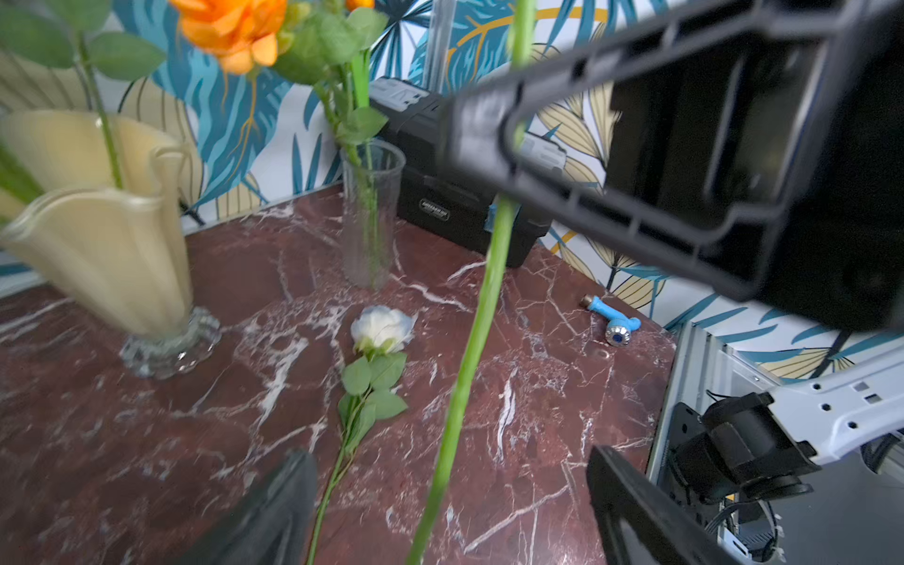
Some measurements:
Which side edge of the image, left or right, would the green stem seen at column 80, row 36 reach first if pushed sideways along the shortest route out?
left
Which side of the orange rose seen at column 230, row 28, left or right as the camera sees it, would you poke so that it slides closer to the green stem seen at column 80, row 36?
right
